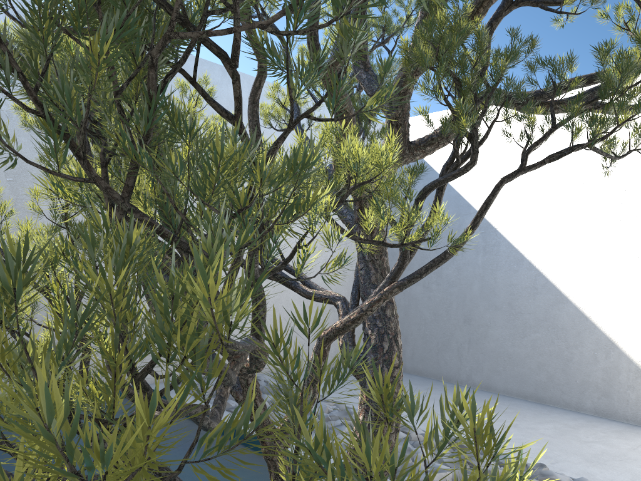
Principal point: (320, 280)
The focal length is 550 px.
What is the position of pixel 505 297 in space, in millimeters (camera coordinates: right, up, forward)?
(1705, -152, 5104)

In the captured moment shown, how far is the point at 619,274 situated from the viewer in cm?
439

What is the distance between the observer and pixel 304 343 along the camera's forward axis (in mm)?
5652

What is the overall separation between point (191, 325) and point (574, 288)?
491cm

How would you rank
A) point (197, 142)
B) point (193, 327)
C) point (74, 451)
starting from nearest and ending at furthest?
point (74, 451) → point (193, 327) → point (197, 142)

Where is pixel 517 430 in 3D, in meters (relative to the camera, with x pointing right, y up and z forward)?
(1.38, -1.05, 3.86)

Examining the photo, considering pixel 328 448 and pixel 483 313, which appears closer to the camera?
pixel 328 448

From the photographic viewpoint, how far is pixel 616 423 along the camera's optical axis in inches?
168

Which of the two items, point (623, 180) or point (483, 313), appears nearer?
point (623, 180)

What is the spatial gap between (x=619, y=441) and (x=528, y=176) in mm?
2366

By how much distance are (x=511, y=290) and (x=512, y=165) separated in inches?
45.7

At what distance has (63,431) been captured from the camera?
0.69 feet

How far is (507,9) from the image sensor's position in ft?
5.38

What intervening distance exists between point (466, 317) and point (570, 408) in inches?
48.8

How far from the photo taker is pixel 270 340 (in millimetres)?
315

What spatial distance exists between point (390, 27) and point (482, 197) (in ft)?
10.4

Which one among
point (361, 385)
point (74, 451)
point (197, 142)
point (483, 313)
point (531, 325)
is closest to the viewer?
point (74, 451)

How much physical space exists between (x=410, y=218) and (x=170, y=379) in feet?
13.5

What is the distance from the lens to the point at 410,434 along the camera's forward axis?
3.47 m

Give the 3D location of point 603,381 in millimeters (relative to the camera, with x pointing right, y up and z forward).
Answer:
(2273, -805, 4443)

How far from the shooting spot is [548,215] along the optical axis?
4.83m

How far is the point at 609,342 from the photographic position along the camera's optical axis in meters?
4.42
